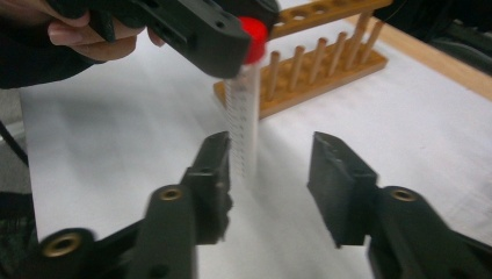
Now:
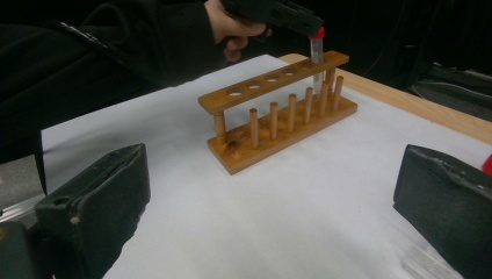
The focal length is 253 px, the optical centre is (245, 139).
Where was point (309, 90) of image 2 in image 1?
[342, 35]
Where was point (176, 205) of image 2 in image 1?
[178, 156]
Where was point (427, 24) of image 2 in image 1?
out of view
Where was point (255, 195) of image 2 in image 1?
[267, 153]
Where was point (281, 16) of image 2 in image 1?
out of view
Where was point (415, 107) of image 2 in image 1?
[448, 69]
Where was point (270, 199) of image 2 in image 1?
[284, 159]
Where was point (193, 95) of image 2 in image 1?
hidden
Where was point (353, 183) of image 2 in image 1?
[375, 149]
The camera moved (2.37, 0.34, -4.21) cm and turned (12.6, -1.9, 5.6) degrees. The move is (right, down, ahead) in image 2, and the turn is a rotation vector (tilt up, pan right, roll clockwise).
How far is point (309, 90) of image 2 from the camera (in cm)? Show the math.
Same point in image 1: (342, 35)
Lens distortion: small
With the camera's turn undone = (342, 35) rotated by (-12.6, 1.9, -5.6) degrees = (338, 86)
Shift in x = 338 - 309 = 29 px
Pixels from centre = 338 - 245 = 93 px
Depth = (focal length × move right - pixels from centre × move ahead) / shift = (253 × 2.37 - 93 × (-4.21)) / 29 = (599.61 - (-391.53)) / 29 = 991.14 / 29 = 34.2 cm
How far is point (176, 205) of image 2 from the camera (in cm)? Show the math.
Same point in image 1: (178, 156)
Lens distortion: small
With the camera's turn undone = (178, 156) rotated by (-12.6, 1.9, -5.6) degrees = (189, 220)
Shift in y = 220 - 205 = 15 px
Pixels from centre = 220 - 139 = 81 px
Depth = (focal length × move down - pixels from centre × move ahead) / shift = (253 × 0.34 - 81 × (-4.21)) / 15 = (86.02 - (-341.01)) / 15 = 427.03 / 15 = 28.5 cm
